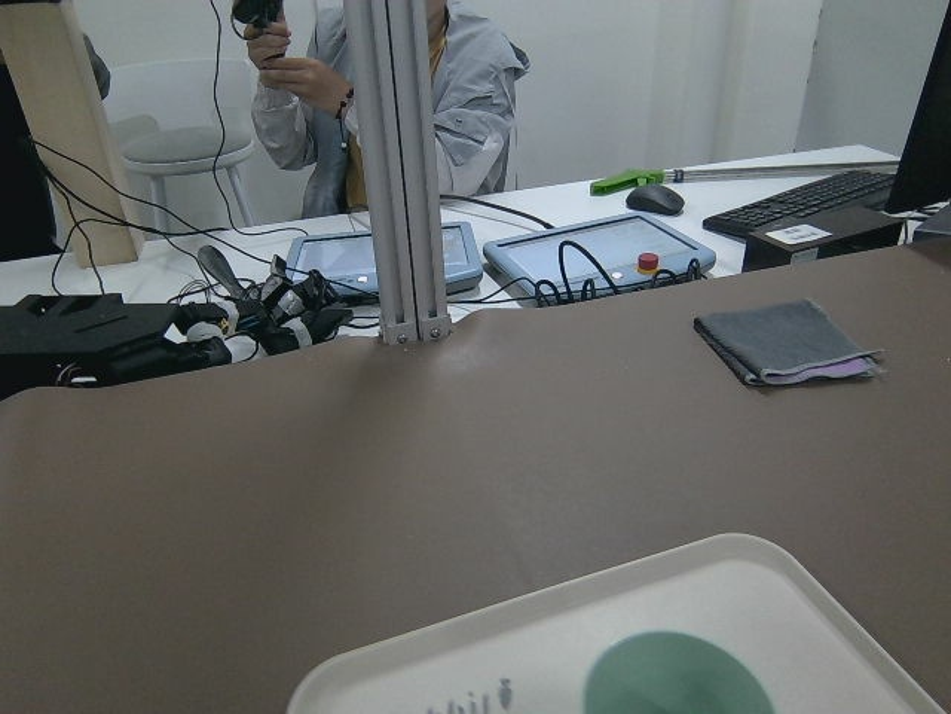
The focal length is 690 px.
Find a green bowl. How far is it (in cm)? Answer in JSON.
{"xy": [656, 673], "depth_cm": 36.7}
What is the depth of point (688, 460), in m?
0.514
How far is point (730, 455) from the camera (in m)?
0.517
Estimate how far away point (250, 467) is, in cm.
52.9
